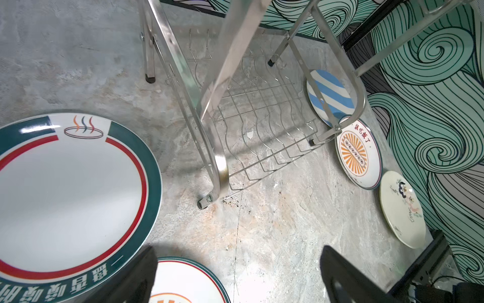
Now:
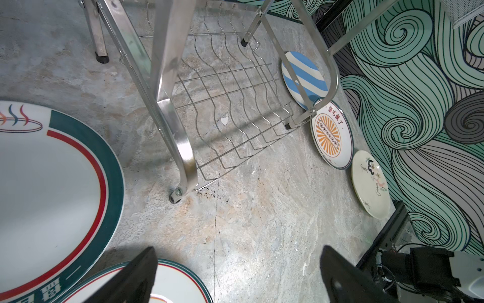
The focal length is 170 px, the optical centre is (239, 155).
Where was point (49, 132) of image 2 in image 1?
[107, 139]
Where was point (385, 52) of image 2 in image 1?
[419, 70]
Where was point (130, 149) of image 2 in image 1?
[167, 157]
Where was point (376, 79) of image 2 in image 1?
[409, 97]
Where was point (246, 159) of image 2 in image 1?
[271, 173]
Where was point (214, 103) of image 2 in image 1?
[242, 118]
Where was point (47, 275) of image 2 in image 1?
[97, 260]
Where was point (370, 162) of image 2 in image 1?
[401, 184]
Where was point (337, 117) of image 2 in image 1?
[364, 135]
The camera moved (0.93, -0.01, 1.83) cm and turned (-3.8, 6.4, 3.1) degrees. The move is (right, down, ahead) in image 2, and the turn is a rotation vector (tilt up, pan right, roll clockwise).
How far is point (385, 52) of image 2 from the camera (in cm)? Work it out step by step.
In image 1: (419, 70)
Lens distortion: small, but non-square pixels can throw off triangulation
Depth: about 58.9 cm
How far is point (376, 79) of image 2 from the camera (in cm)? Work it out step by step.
In image 1: (409, 97)
Lens distortion: small, but non-square pixels can throw off triangulation
Depth: about 62.5 cm
